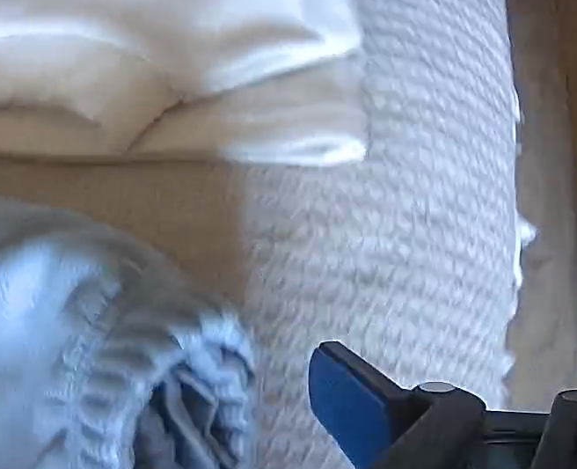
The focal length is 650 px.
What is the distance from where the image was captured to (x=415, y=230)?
10.30 inches

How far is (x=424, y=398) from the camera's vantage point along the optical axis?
0.330 ft

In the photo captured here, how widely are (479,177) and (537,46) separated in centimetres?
52.2

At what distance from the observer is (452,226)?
269 mm

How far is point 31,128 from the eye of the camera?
291 mm

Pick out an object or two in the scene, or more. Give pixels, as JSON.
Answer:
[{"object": "ribbed waistband", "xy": [135, 382]}]

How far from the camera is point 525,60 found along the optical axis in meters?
0.71

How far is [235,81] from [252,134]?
2.4 centimetres

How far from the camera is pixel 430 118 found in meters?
0.28

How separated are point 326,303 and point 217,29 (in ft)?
0.39

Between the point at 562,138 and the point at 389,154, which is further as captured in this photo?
the point at 562,138

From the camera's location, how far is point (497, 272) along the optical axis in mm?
281

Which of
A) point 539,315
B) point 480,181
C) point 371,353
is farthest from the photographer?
point 539,315

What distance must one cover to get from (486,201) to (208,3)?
0.15 metres

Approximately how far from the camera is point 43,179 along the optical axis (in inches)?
11.40

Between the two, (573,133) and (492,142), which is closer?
(492,142)

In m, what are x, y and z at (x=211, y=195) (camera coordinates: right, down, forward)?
(-0.031, -0.016, 0.263)

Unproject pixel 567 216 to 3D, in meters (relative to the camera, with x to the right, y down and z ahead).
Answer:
(0.290, -0.014, 0.634)
